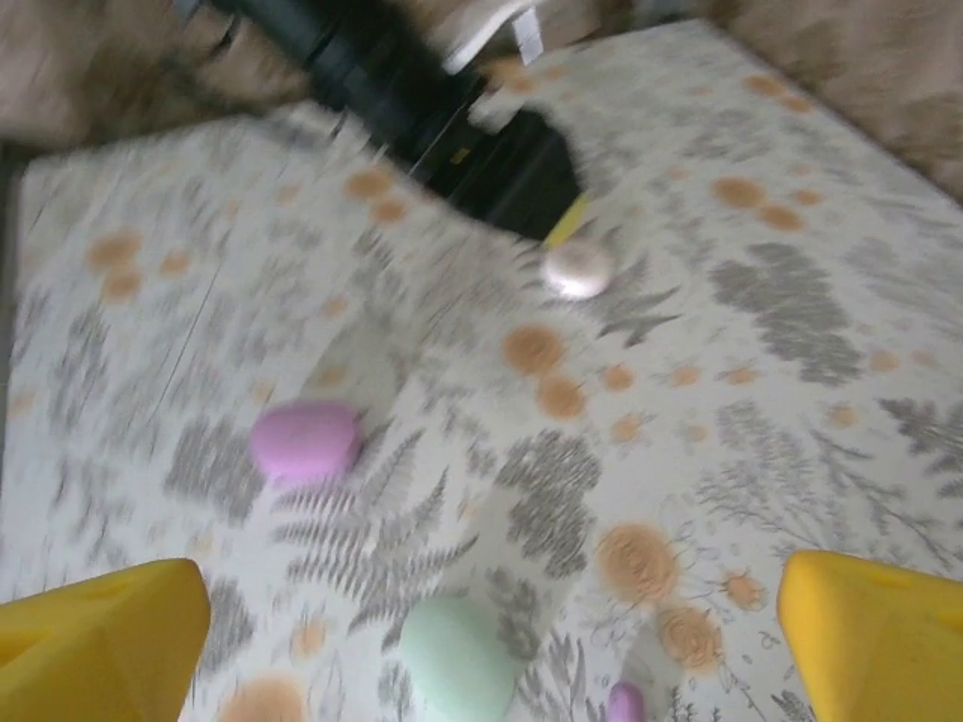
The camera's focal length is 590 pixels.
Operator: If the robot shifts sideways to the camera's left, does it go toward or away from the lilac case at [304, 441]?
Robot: Toward
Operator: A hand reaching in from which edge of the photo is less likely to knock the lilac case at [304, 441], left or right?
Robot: Right
